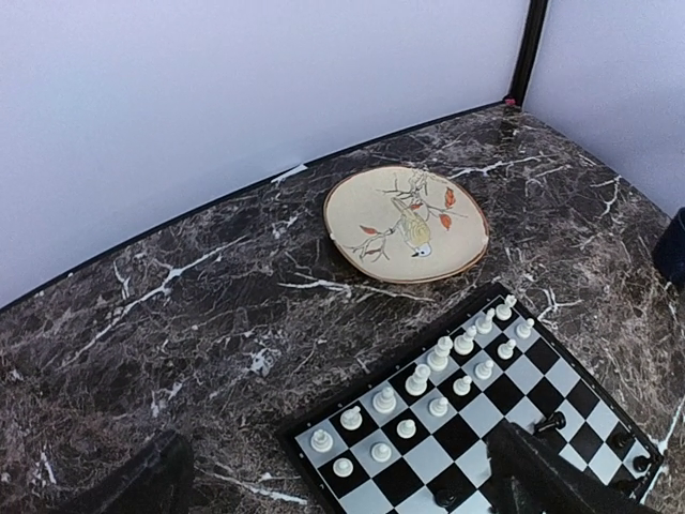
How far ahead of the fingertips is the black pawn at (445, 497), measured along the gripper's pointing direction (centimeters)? 8.2 centimeters.
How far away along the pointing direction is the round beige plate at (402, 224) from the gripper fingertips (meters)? 0.361 meters.
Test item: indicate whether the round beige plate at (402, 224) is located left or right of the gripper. Right.
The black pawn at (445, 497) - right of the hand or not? Yes.
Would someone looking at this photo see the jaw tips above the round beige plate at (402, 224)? No.
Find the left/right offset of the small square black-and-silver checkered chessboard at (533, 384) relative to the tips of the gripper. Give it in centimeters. Right 18.7 centimeters.
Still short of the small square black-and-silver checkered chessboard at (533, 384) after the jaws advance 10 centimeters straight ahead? Yes.
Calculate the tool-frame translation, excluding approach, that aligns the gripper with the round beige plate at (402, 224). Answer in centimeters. Right 8.1 centimeters, down 5.5 centimeters.
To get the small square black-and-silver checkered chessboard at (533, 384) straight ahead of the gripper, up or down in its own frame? Down.
